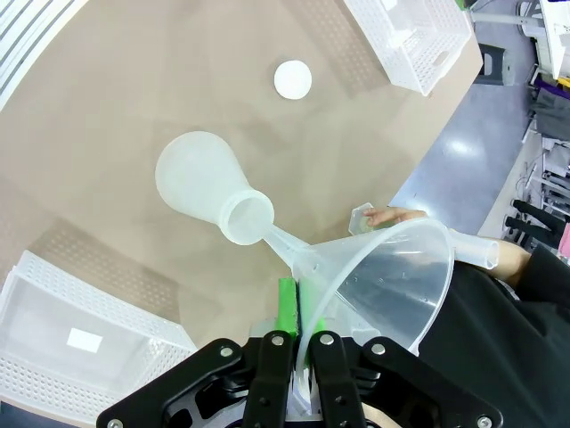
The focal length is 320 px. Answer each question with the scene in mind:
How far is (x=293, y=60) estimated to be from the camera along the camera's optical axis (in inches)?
16.00

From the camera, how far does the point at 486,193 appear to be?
2.828 metres

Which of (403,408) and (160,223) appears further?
(160,223)

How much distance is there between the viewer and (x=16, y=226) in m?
0.288

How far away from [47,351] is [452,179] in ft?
8.658

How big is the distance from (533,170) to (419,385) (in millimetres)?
5038

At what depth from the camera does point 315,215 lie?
531 millimetres

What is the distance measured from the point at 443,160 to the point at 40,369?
2463mm

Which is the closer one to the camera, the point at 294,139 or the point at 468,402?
the point at 468,402

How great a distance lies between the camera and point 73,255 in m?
0.343

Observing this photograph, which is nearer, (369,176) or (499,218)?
(369,176)

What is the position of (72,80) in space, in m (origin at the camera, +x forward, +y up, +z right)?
(0.275, 0.151, -0.234)

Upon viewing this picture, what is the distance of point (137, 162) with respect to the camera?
351 millimetres

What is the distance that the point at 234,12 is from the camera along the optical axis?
1.115ft

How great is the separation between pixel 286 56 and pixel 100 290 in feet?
1.321

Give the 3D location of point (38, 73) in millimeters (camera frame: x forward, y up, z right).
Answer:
(248, 157, -267)

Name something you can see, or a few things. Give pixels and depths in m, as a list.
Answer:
- funnel (384, 284): 0.162 m
- flask (206, 179): 0.298 m

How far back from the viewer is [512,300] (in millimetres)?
448
